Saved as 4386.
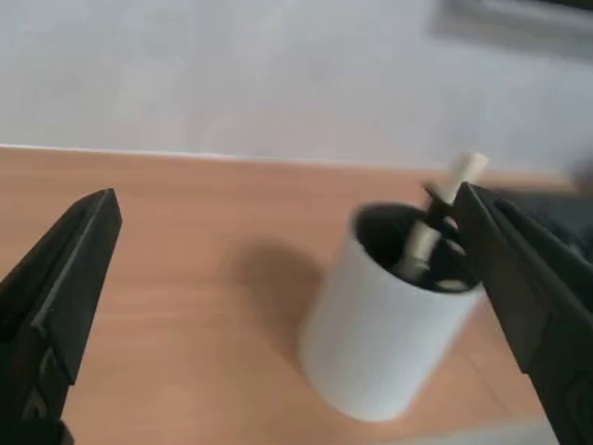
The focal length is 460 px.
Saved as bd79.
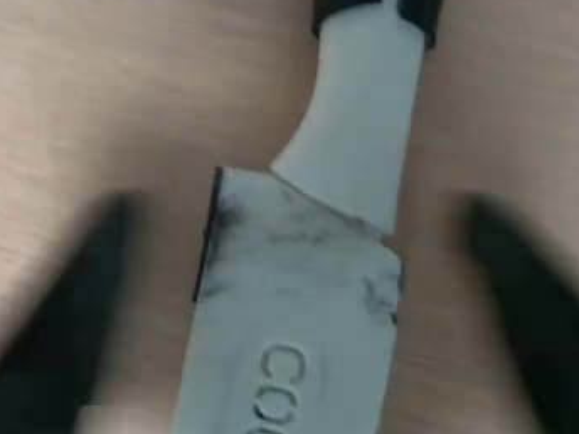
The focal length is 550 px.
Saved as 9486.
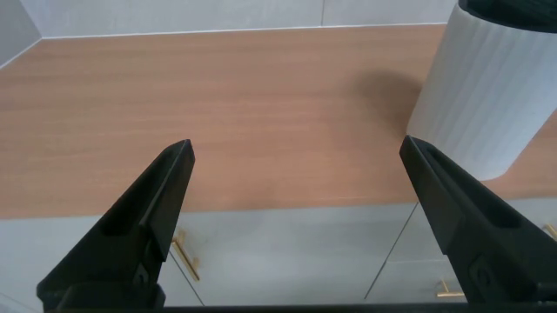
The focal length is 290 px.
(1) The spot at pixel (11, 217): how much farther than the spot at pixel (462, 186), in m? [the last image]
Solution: 0.244 metres
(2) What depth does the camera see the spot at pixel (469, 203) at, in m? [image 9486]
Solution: 0.085 metres
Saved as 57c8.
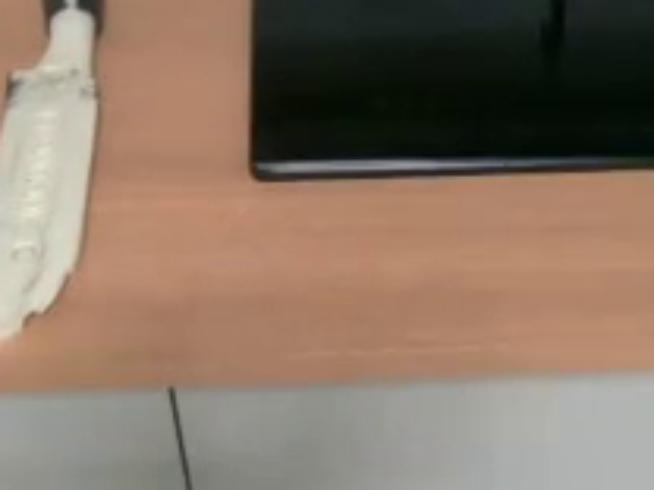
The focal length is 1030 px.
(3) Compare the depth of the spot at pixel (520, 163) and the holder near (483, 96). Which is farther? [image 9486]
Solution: the spot at pixel (520, 163)
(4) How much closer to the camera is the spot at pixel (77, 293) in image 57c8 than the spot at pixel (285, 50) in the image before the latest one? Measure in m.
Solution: 0.272 metres
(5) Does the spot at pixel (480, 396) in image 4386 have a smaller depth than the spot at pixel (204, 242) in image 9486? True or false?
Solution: false
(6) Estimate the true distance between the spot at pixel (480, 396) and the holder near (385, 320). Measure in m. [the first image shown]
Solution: 0.248 metres
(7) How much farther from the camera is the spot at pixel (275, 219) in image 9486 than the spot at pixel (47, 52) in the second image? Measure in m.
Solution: 0.267 metres
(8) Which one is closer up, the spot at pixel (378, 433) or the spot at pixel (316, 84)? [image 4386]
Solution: the spot at pixel (378, 433)
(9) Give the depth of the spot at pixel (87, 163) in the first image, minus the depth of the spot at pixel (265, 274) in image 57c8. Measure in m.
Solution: 0.317 metres
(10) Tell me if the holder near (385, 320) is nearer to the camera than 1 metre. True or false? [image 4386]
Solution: true
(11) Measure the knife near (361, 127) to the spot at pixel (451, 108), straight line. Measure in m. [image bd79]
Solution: 0.027 metres
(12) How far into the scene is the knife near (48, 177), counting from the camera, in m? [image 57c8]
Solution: 0.402 metres
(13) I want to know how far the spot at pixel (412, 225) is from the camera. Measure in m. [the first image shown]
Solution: 0.463 metres
